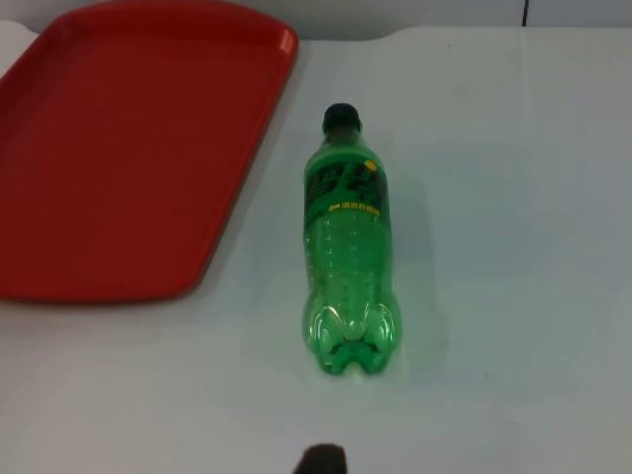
Q1. If you read the image row by row starting at the bottom edge, which of the black cap at (341, 114) or the bottle at (352, 321) comes up first?
A1. the bottle

Q2. If this photo were placed immediately to the left of another photo, would the tray at (138, 105) be closer to the join than to this photo's outer edge?
A2. no

